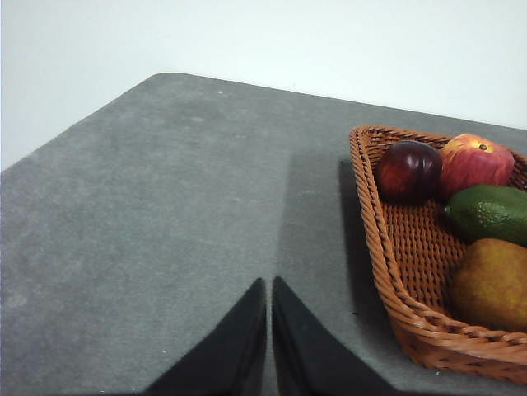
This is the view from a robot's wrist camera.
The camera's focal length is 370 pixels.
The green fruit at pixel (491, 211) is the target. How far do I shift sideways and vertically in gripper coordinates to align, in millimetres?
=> right 186 mm / down 51 mm
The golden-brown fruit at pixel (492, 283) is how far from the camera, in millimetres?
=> 243 mm
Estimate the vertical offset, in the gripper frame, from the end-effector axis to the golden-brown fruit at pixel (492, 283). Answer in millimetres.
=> down 66 mm
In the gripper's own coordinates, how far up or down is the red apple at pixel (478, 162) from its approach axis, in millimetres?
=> down 21 mm
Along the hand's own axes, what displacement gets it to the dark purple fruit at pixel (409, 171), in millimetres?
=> right 131 mm / down 29 mm / forward 237 mm
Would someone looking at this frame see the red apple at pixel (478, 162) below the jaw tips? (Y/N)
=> N
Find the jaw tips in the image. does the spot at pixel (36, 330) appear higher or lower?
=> lower
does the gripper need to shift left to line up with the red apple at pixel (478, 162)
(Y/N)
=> N
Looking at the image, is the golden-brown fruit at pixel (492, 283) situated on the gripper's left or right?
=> right
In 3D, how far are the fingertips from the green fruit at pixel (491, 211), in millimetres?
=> 271 mm
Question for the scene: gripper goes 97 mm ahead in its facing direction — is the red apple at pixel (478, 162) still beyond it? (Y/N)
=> Y
